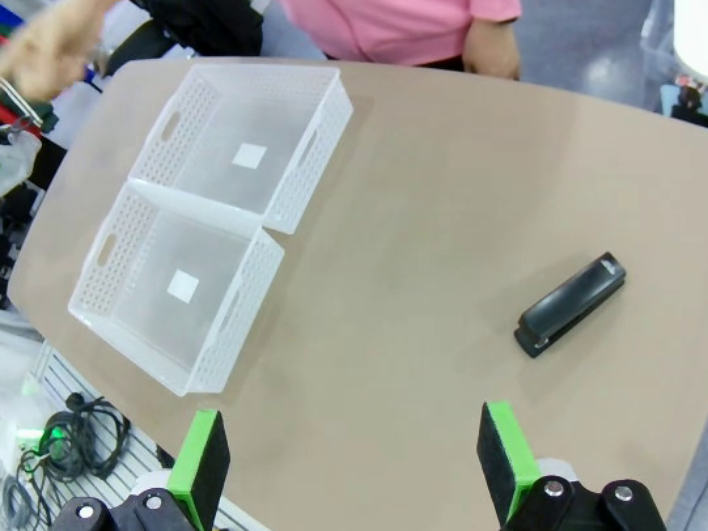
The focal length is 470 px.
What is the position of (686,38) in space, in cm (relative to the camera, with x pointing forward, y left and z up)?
(46.4, -43.7, 30.3)

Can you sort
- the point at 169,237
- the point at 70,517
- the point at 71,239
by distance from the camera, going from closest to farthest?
1. the point at 70,517
2. the point at 169,237
3. the point at 71,239

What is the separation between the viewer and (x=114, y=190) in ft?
2.57

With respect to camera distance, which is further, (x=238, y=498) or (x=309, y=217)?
(x=309, y=217)

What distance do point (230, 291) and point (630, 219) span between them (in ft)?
1.41

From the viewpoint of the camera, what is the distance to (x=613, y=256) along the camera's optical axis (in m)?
0.39

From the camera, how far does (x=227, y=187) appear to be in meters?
0.66

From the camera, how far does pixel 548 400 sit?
0.41 meters

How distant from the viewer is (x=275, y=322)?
1.814ft

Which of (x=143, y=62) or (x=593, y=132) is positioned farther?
(x=143, y=62)

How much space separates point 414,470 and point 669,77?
1.64 metres

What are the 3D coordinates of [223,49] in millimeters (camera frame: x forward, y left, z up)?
(1971, 595, 998)

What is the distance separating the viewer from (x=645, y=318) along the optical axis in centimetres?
39.3

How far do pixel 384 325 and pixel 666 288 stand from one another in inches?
11.65

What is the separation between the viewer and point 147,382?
0.60 meters

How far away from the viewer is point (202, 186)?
26.81 inches

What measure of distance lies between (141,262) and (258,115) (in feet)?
0.94
